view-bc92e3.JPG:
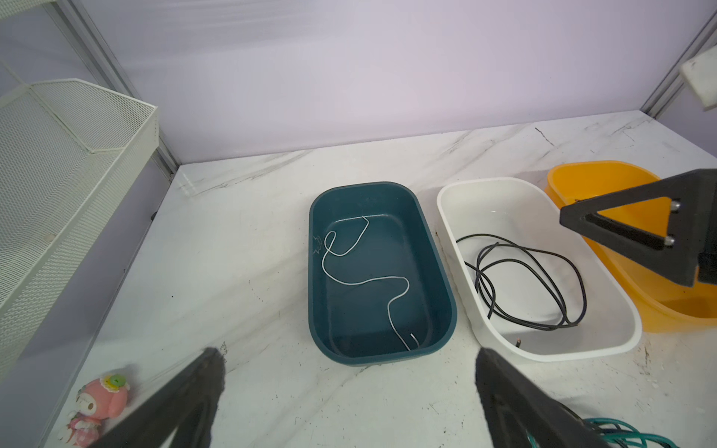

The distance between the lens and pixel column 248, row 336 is 33.3 centimeters.
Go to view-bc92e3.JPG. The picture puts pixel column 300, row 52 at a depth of 47.9 centimeters.
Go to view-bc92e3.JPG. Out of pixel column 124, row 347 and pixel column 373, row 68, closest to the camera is pixel column 124, row 347.
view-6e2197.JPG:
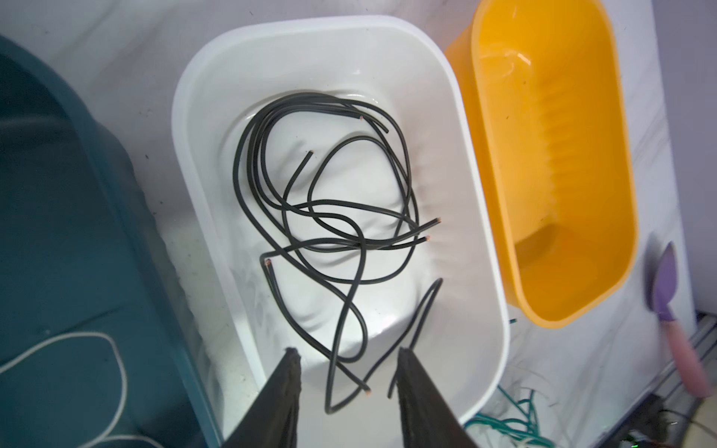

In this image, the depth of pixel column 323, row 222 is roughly 19.3 centimeters.
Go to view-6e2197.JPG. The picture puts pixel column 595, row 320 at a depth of 32.3 centimeters.
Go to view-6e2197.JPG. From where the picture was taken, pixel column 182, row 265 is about 16.7 centimeters away.
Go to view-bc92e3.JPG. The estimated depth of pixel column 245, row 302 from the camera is 36.3 centimeters.
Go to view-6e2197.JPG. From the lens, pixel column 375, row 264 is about 21.3 centimeters away.
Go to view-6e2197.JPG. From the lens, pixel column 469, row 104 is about 17.5 centimeters away.
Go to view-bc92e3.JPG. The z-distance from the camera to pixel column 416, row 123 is 60.7 centimeters.
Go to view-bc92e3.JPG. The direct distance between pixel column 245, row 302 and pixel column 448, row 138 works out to 52.1 centimeters.
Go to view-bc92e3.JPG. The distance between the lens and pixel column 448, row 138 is 58.2 centimeters.
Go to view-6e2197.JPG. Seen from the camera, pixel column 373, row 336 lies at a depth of 21.5 centimeters.
